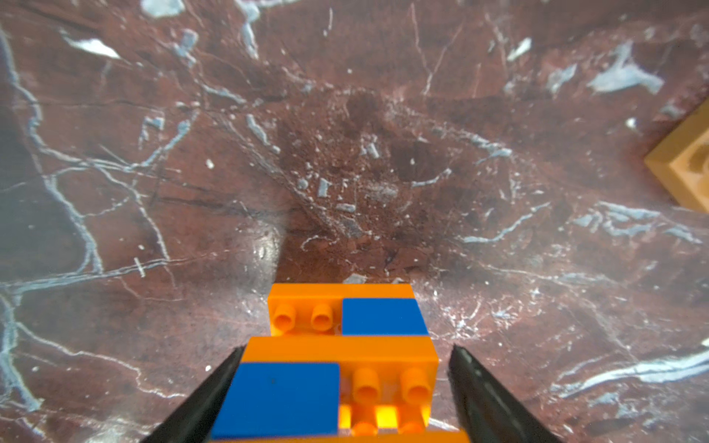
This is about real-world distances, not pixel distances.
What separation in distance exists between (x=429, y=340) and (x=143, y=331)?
13.6 centimetres

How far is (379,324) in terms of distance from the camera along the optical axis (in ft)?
0.29

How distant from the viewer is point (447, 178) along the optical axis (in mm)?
99

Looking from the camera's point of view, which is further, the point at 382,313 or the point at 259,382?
the point at 382,313

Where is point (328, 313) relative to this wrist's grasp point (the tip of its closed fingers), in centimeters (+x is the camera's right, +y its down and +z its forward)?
(-0.8, -1.6, 0.2)

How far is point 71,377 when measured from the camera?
13.4 cm

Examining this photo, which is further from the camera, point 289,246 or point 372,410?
point 289,246

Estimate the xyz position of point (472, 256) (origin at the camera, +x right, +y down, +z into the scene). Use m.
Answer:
(0.056, 0.016, 0.111)

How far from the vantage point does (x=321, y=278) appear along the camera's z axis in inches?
4.50

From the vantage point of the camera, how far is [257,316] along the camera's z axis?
0.398 ft

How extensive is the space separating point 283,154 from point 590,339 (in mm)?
174

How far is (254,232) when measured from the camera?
10.6cm

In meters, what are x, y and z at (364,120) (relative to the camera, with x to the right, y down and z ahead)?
(0.006, -0.033, 0.091)

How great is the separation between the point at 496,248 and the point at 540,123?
0.05 metres

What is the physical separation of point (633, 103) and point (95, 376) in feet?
0.89

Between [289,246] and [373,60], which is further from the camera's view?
[289,246]

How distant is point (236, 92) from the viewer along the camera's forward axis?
0.288 ft

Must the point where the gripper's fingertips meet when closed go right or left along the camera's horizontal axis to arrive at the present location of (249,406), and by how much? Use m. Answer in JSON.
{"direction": "left", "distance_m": 0.027}

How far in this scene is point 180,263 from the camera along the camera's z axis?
11.1cm

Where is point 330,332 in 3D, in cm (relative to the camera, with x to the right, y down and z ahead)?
(-0.7, 4.4, 10.2)

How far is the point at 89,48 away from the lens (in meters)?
0.08

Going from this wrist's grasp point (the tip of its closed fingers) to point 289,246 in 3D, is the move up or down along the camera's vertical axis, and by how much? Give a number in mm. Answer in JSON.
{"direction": "up", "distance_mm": 39}

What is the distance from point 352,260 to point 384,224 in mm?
21

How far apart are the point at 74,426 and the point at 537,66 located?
287 millimetres

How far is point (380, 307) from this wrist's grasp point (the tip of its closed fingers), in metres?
0.02
